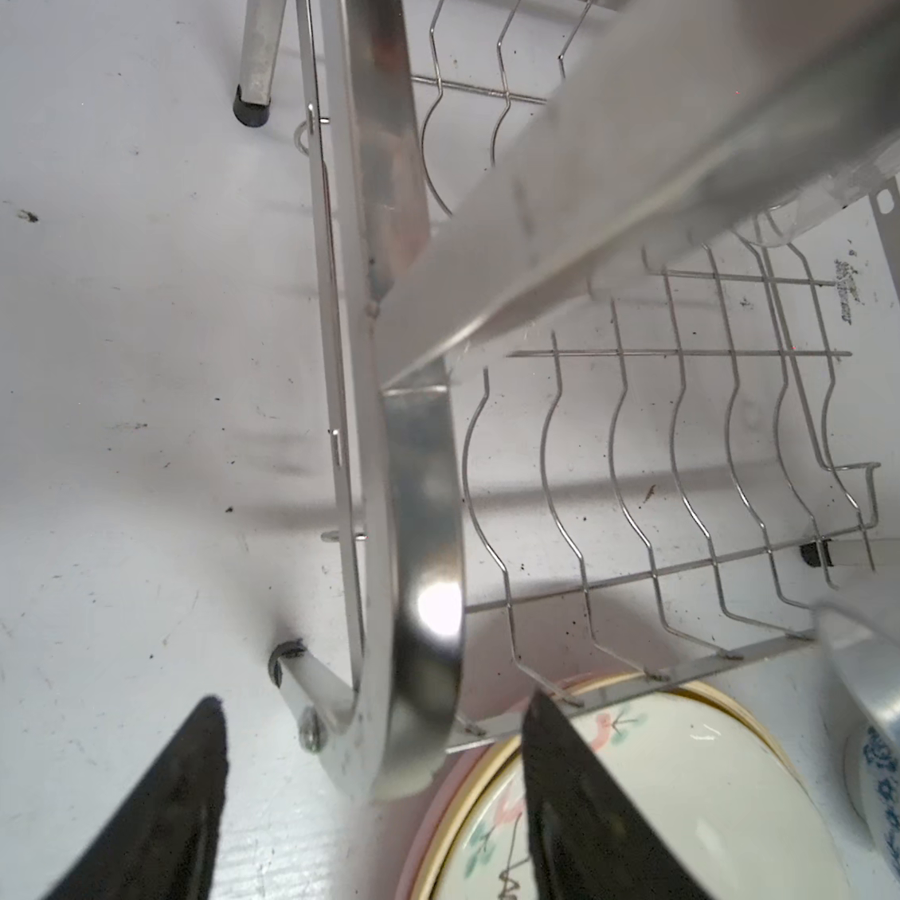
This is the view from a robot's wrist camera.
<question>Before grasping the cream floral plate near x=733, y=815, what lateral and vertical alignment move is needed, in m?</question>
<answer>Right: 0.151 metres; down: 0.151 metres</answer>
<question>Along the gripper's pointing direction, how far is the fingertip plane from the cream floral plate, in m?</question>
<answer>0.065 metres</answer>
